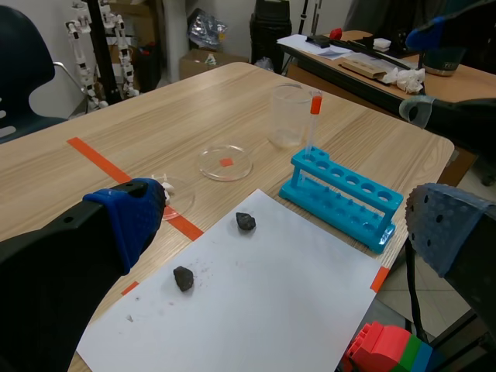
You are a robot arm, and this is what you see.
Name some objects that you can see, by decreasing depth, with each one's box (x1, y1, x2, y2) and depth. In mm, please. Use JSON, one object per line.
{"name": "cardboard box", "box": [179, 49, 249, 80], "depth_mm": 2209}
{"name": "cardboard box", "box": [110, 0, 160, 46], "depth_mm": 2150}
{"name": "white robot figure", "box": [66, 0, 139, 109], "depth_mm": 1528}
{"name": "white paper sheet", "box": [277, 34, 353, 60], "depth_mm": 1118}
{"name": "dark blue chair", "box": [0, 5, 67, 143], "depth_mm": 916}
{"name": "crumpled white tissue", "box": [381, 68, 425, 94], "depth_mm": 830}
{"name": "clear petri dish", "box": [199, 145, 253, 181], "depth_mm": 511}
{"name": "clear plastic beaker", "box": [268, 84, 312, 147], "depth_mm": 501}
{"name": "clear petri dish", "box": [151, 174, 195, 221], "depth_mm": 443}
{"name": "blue test tube rack", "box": [279, 147, 403, 253], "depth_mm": 409}
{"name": "dark rock", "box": [236, 212, 256, 231], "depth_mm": 395}
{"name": "test tube", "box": [302, 91, 322, 181], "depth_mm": 371}
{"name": "white paper sheet", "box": [78, 191, 380, 372], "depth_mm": 344}
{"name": "dark rock", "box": [173, 266, 194, 292], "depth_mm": 328}
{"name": "colorful toy block", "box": [342, 322, 432, 372], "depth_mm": 300}

